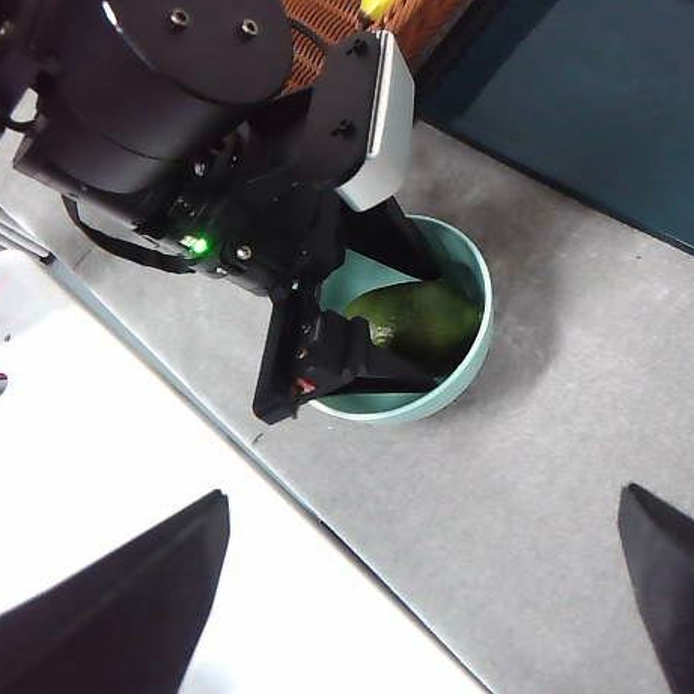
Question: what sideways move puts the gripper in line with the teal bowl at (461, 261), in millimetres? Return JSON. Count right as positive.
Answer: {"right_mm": 19}

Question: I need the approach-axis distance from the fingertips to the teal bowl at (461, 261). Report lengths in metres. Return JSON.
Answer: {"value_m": 0.244}

